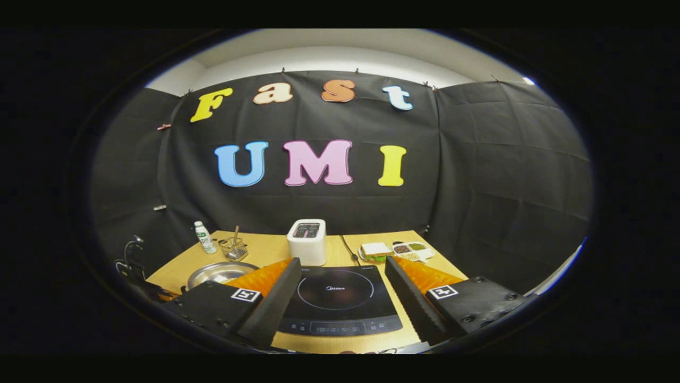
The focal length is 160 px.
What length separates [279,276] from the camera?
102 millimetres

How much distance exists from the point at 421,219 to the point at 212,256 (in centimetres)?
128.3

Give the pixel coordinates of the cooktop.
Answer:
(337, 298)

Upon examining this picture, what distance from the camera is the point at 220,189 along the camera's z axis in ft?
2.627

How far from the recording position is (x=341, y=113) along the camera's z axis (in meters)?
0.738

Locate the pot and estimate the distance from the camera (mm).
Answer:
(220,272), 389 mm

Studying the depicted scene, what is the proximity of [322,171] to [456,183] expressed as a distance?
2.706 feet

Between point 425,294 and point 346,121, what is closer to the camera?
point 425,294

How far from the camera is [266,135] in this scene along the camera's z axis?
29.74 inches

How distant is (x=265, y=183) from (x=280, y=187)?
9.3 cm

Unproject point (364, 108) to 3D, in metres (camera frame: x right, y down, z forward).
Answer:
(0.133, -0.608, 0.738)

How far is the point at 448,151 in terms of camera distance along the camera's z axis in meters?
0.804

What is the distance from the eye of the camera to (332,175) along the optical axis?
835 mm

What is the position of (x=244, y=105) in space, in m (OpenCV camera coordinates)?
(-0.586, -0.684, 0.627)

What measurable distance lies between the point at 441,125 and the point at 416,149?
0.326 meters

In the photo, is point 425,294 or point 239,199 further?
point 239,199

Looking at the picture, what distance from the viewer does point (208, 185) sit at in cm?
75.2

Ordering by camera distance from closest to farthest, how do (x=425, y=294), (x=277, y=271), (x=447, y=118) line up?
1. (x=425, y=294)
2. (x=277, y=271)
3. (x=447, y=118)

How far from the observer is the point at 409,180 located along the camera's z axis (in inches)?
35.52
